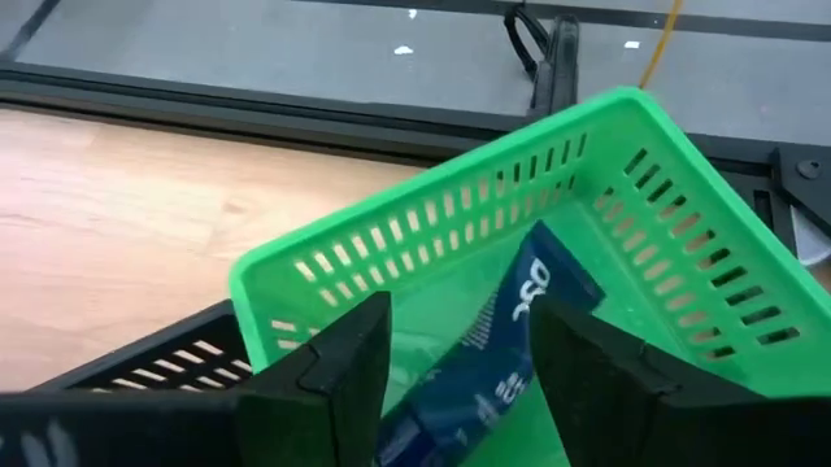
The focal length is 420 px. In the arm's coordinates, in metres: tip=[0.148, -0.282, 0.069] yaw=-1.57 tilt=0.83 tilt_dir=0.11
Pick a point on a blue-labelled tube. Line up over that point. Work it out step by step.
Blue-labelled tube: at (500, 331)
Where the gripper would land: (462, 345)
Gap right in the image ≈ 0.013 m
Gap up in the image ≈ 0.004 m
Image right, in the arm's axes = (cos(yaw), sin(yaw)) = (cos(-1.57), sin(-1.57)) = (0.001, -1.000)
Image up, in the arm's axes = (-sin(yaw), cos(yaw)) = (1.000, 0.001)
Move = gap right × image right + gap up × image up = 0.013 × (0.001, -1.000) + 0.004 × (1.000, 0.001) = (0.004, -0.013) m
Goal = tip + move = (0.148, -0.282) + (0.004, -0.013) = (0.152, -0.295) m
Length of the move = √(0.004² + (-0.013)²) = 0.014 m
Lined up already (within 0.02 m)? 0.014 < 0.02, so yes
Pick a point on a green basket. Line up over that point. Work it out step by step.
Green basket: at (677, 209)
Where the gripper would land: (462, 345)
Gap right in the image ≈ 0.079 m
Gap up in the image ≈ 0.044 m
Image right, in the arm's axes = (cos(yaw), sin(yaw)) = (cos(-1.57), sin(-1.57)) = (0.001, -1.000)
Image up, in the arm's axes = (-sin(yaw), cos(yaw)) = (1.000, 0.001)
Move = gap right × image right + gap up × image up = 0.079 × (0.001, -1.000) + 0.044 × (1.000, 0.001) = (0.044, -0.079) m
Goal = tip + move = (0.148, -0.282) + (0.044, -0.079) = (0.192, -0.361) m
Length of the move = √(0.044² + (-0.079)²) = 0.090 m
Lined up already (within 0.02 m)? 0.090 ≥ 0.02, so no
